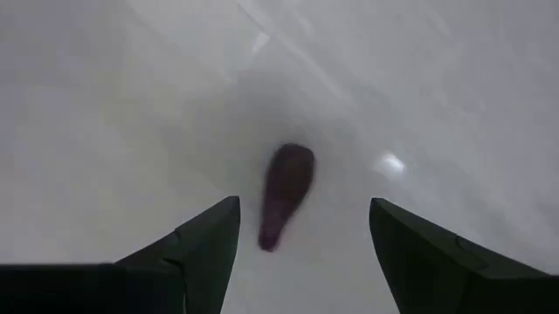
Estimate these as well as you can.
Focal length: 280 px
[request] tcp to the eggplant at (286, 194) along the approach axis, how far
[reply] The eggplant at (286, 194): 2.6 centimeters.
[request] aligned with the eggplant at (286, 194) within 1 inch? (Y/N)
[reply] Y
